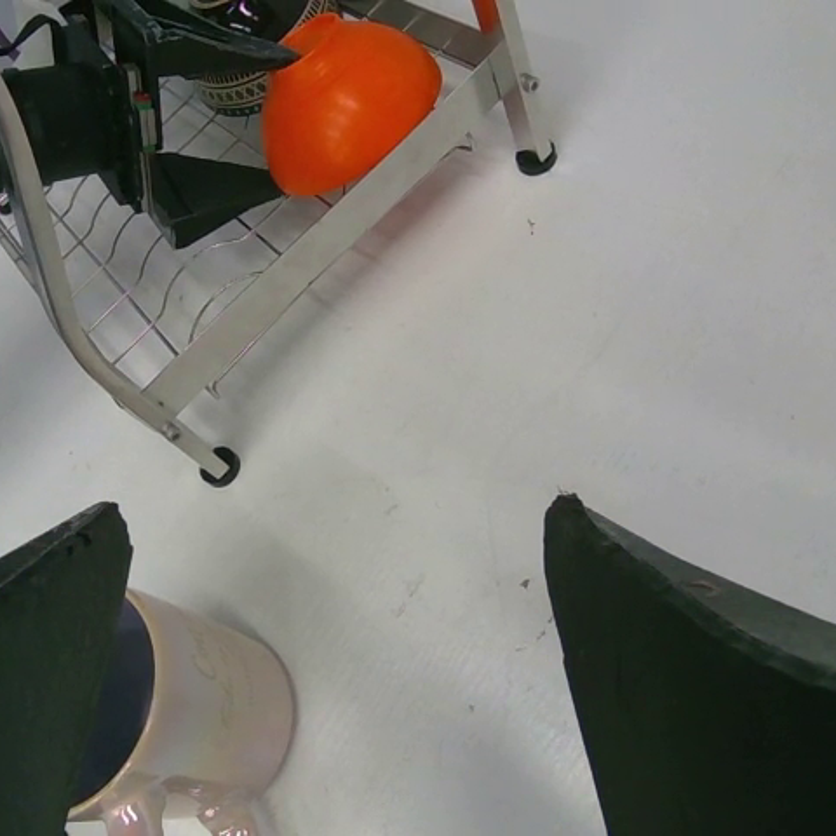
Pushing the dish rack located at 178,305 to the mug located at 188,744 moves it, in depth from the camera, closer
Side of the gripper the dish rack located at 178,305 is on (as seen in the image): left
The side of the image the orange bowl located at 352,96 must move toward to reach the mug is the left.
